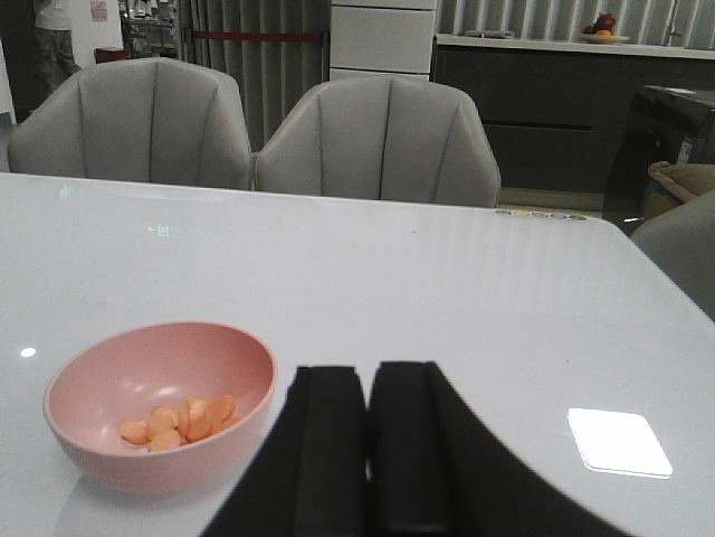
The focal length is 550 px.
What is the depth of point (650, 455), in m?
0.39
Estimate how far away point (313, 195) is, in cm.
114.3
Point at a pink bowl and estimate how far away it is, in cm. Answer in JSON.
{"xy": [145, 368], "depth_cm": 39.3}
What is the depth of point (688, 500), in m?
0.36
